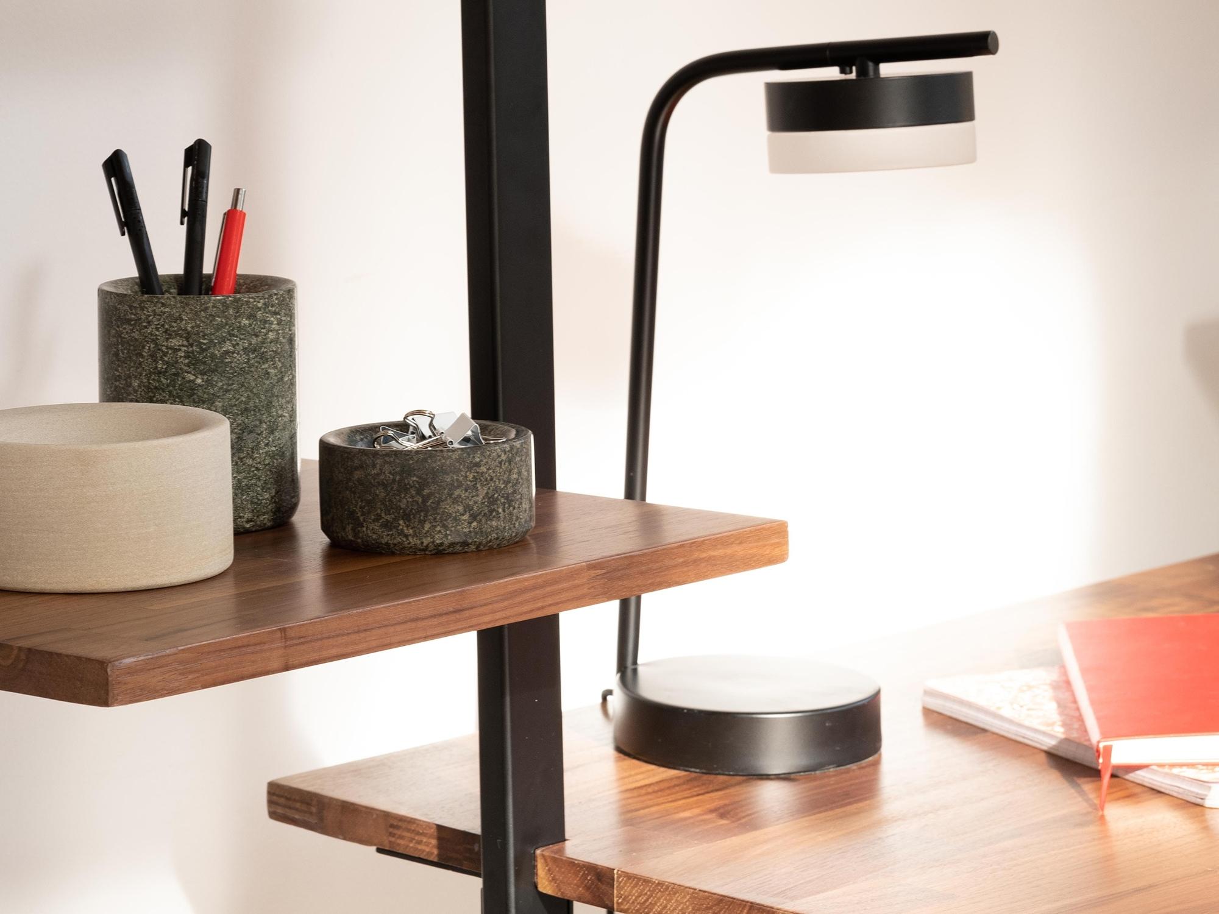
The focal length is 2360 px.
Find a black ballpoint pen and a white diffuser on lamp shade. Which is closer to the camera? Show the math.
Black ballpoint pen: at (195, 213), depth ≈ 101.3 cm
White diffuser on lamp shade: at (870, 123), depth ≈ 117.3 cm
Comparison: 101.3 < 117.3
Closer to the camera: black ballpoint pen
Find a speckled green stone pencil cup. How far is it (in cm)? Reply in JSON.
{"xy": [214, 373], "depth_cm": 97.5}
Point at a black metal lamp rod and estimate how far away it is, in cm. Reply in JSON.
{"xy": [652, 222], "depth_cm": 129.4}
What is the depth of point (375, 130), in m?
1.388
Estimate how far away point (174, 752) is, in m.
1.318
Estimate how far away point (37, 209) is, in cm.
122.7
